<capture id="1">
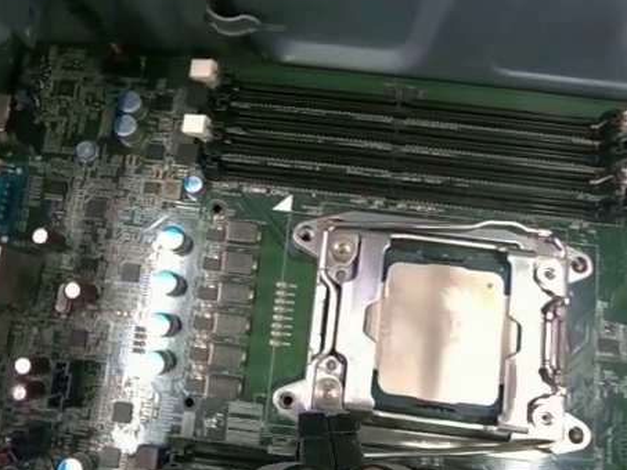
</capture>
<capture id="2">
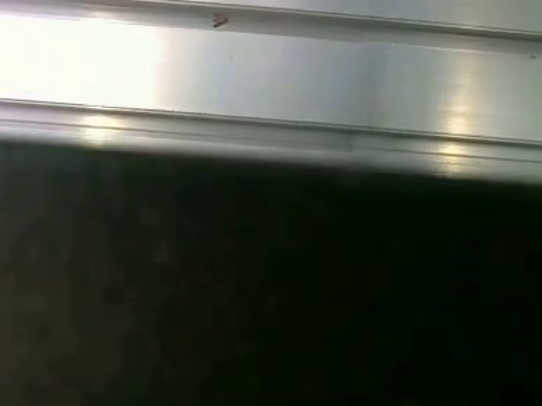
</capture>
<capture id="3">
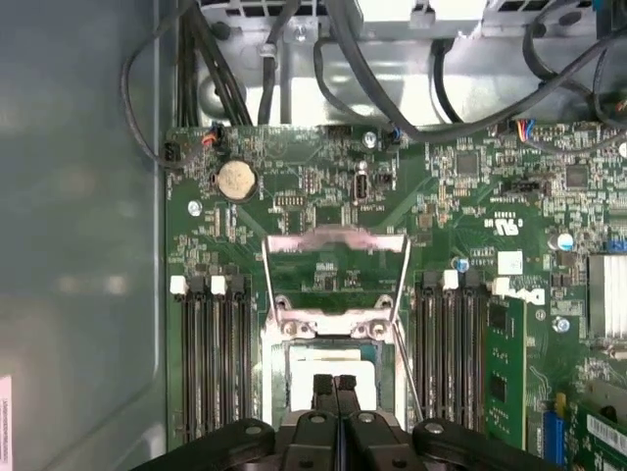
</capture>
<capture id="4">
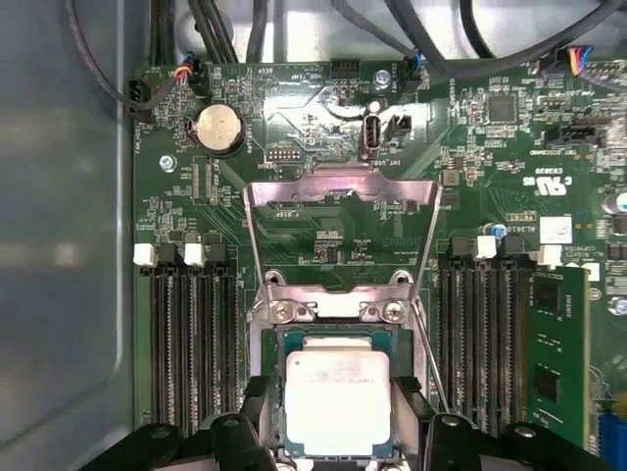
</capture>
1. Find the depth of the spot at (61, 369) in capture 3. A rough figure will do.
The depth is 13 cm.
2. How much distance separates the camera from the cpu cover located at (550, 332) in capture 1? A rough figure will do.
Somewhere near 18 cm.
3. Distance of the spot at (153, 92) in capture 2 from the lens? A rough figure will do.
Maybe 20 cm.
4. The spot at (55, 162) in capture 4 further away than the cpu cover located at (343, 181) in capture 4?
no
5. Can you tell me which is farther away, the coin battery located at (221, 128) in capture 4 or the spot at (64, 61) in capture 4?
The coin battery located at (221, 128) in capture 4 is the farther one.
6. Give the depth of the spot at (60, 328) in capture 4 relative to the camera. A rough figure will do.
Close to 13 cm.
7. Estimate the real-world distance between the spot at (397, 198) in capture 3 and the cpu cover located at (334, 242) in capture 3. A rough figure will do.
About 4 cm.
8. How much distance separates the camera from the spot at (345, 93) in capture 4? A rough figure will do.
Roughly 17 cm from the viewpoint.
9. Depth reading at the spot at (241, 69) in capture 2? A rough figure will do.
Somewhere near 20 cm.
